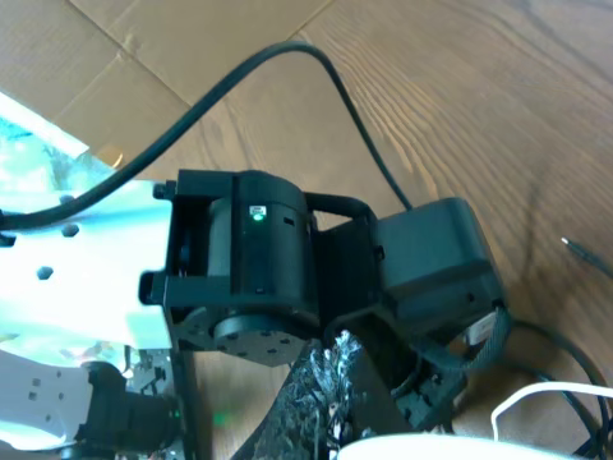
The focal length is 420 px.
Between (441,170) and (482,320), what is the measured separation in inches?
11.78

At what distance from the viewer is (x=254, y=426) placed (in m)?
0.462

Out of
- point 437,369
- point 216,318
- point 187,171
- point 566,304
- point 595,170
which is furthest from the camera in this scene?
point 595,170

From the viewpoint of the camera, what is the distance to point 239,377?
19.82 inches

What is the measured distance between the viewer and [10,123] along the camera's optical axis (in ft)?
2.523

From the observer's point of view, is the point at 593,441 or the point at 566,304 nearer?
the point at 593,441

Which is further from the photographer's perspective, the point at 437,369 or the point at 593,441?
the point at 593,441

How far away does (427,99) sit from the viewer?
0.536 meters

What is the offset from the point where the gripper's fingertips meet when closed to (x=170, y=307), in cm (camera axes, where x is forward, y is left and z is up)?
(5.2, 5.1, 0.7)

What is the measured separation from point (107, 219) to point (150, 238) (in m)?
0.019

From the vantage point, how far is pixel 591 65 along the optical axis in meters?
0.426

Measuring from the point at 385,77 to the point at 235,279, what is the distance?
1.713 ft

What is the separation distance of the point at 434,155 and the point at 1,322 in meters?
0.445

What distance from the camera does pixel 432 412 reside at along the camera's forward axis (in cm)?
26.3

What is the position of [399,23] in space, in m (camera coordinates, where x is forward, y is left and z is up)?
(0.637, -0.145, 0.322)

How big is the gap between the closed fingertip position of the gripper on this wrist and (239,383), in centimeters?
43.9

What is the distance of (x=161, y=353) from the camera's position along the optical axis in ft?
1.828

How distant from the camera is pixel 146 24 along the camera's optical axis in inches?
28.28

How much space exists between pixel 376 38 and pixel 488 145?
0.987 ft

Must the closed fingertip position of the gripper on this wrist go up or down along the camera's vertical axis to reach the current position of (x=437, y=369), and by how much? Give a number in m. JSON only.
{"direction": "down", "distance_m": 0.058}

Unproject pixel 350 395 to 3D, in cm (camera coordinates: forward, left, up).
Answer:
(7.1, -0.8, -2.9)

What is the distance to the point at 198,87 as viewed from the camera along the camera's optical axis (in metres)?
0.823

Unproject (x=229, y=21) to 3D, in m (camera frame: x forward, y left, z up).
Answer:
(0.753, 0.140, 0.379)

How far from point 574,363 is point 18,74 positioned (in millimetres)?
886

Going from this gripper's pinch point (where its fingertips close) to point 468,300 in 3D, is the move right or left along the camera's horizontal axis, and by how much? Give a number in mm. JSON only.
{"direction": "right", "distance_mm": 72}

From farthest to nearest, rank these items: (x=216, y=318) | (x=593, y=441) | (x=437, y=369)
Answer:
(x=593, y=441), (x=437, y=369), (x=216, y=318)

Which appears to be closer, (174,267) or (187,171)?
(174,267)
